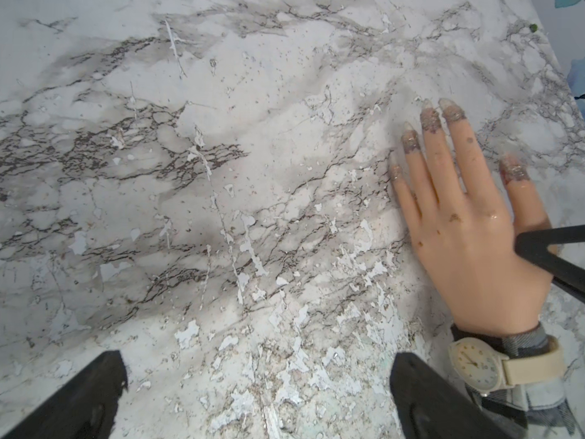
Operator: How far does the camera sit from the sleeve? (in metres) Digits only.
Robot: 0.187
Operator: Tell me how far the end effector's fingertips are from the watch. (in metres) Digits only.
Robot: 0.197
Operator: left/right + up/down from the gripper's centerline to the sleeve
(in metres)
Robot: right: 0.185; down: 0.112
